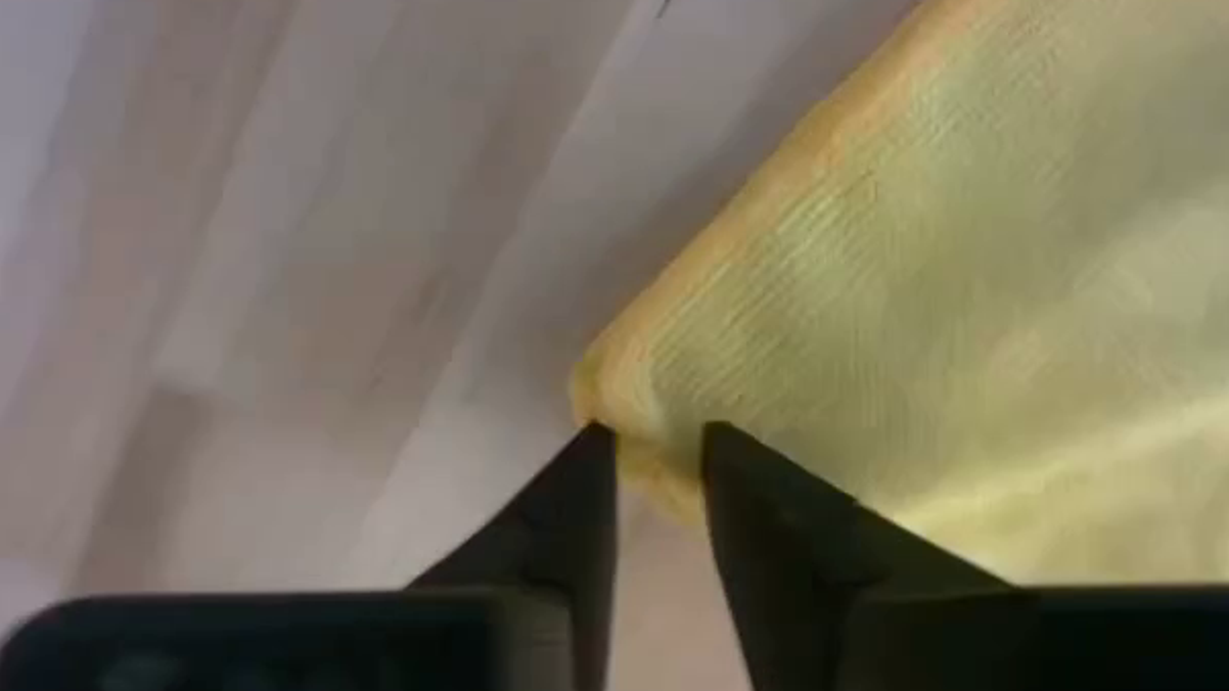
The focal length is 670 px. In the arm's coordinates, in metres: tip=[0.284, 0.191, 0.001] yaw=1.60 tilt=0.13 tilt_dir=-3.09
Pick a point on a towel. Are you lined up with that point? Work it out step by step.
Towel: at (600, 403)
Spot straight below the gripper: (675, 434)
Offset right in the image ≈ -0.013 m
Offset up in the image ≈ 0.006 m
Image right, in the arm's axes = (cos(yaw), sin(yaw)) = (cos(1.60), sin(1.60)) = (-0.029, 1.000)
Image up, in the arm's axes = (-sin(yaw), cos(yaw)) = (-1.000, -0.029)
Move = offset right * image right + offset up * image up = -0.013 * (-0.029, 1.000) + 0.006 * (-1.000, -0.029) = (-0.006, -0.013) m
Target = tip + move = (0.284, 0.191) + (-0.006, -0.013) = (0.278, 0.178) m
Length of the move = sqrt((-0.006)^2 + (-0.013)^2) = 0.014 m
Lined up (within 0.02 m)? 0.014 < 0.02, so yes
